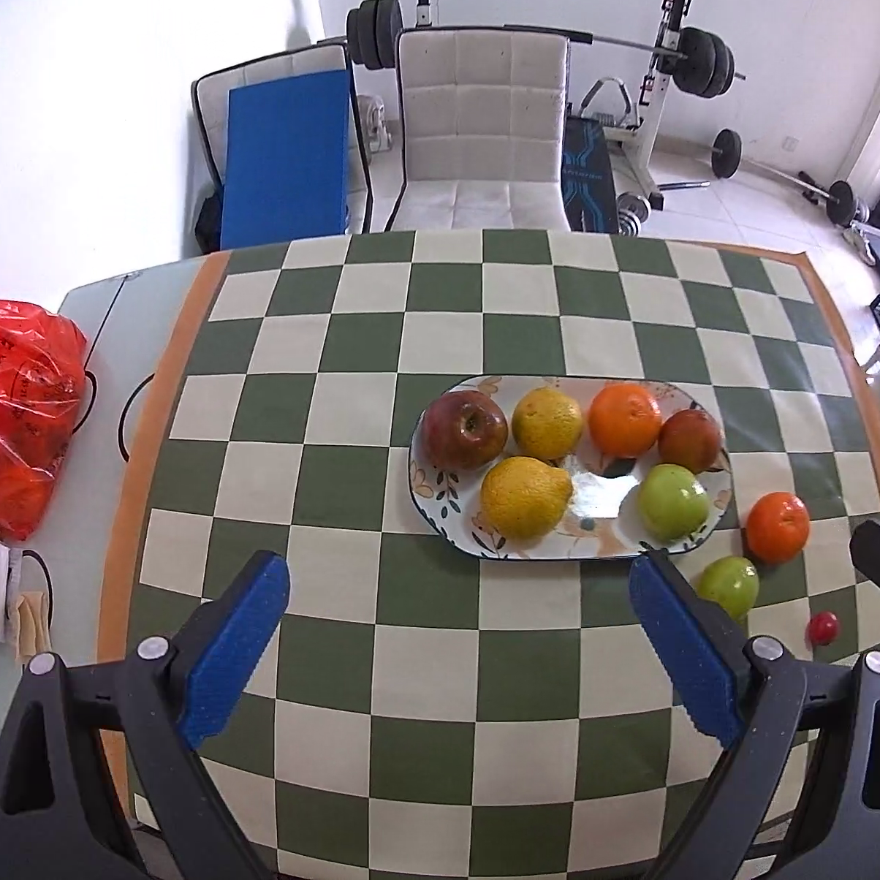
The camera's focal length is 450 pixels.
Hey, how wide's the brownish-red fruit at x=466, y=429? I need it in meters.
about 0.062 meters
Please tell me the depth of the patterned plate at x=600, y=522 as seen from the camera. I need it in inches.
about 13.3 inches
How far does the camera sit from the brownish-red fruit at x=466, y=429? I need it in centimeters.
about 31.6 centimeters
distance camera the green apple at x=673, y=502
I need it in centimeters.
about 29.6 centimeters
